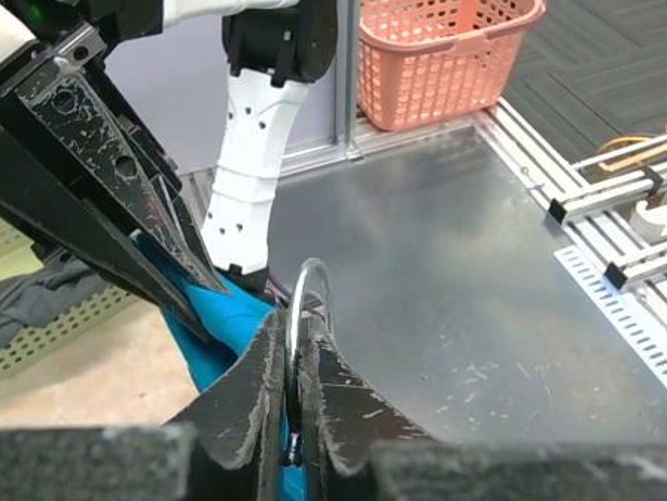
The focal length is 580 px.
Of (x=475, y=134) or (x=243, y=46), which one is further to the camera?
(x=475, y=134)

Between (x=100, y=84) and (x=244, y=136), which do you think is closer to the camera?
(x=100, y=84)

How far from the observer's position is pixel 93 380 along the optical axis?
2.204 ft

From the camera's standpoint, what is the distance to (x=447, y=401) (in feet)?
2.16

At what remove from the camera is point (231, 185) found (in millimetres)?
561

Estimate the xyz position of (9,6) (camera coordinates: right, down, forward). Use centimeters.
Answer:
(-16.4, -12.3, 28.2)

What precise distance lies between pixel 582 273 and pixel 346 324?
0.32m

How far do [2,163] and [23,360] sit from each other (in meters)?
0.56

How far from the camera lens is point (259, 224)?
57.7 centimetres

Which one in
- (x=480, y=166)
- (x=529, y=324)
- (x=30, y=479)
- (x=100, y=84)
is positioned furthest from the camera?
(x=480, y=166)

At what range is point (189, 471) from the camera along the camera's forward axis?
3.9 centimetres

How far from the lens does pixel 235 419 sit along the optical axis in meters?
0.08

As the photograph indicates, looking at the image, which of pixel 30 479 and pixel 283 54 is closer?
pixel 30 479

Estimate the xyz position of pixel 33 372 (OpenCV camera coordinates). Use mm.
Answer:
(-364, 147, 677)

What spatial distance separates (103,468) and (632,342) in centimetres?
77.9

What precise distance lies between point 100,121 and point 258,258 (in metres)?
0.38

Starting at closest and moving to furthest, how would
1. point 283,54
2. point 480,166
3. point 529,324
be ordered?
point 283,54, point 529,324, point 480,166

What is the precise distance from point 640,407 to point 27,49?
2.241ft

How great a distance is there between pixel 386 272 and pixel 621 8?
9.151 feet

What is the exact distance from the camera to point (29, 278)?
25.42 inches

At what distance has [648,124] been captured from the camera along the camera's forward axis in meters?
2.30

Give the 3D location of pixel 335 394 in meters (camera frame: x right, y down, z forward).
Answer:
(0.000, 0.023, 0.094)

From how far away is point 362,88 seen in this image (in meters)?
0.94
